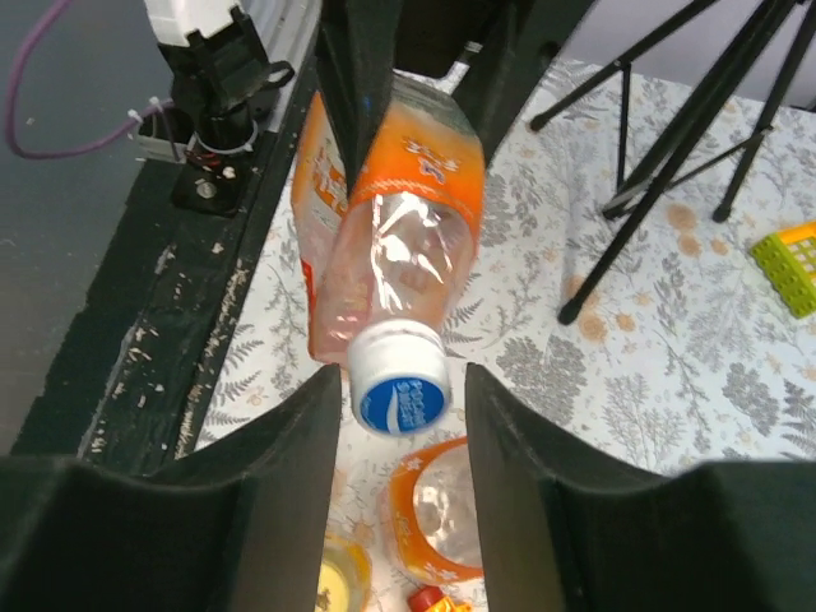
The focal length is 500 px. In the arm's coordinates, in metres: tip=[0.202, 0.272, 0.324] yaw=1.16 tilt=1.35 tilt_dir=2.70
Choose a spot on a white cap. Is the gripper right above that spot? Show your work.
White cap: pixel (398, 366)
Where the gripper would land: (403, 375)
Offset right in the picture ~ -0.002 m
Offset up in the picture ~ -0.002 m
Picture right, in the arm's axes = (cos(yaw), sin(yaw)) = (cos(1.16), sin(1.16)) = (0.399, 0.917)
Picture up, in the arm's axes = (-sin(yaw), cos(yaw)) = (-0.917, 0.399)
Move = offset right * picture right + offset up * picture up = -0.002 * (0.399, 0.917) + (-0.002) * (-0.917, 0.399) = (0.001, -0.003) m
Goal = tip + move = (0.202, 0.272) + (0.001, -0.003) = (0.203, 0.269) m
Length of the move = sqrt(0.001**2 + (-0.003)**2) = 0.003 m
Lined up (within 0.02 m)? 0.003 < 0.02, so yes
